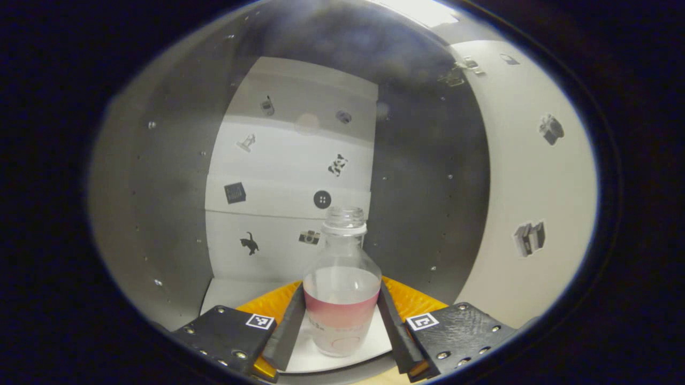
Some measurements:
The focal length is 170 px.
**So how far away from us is the back wall at (289,177) in this picture in mm? Just the number.**
311

**What's the depth to the cabinet floor at (236,291) in mm? Just the number.**
229

**How much distance separates the camera from the bottle at (342,289) in mm? Just the number.**
95

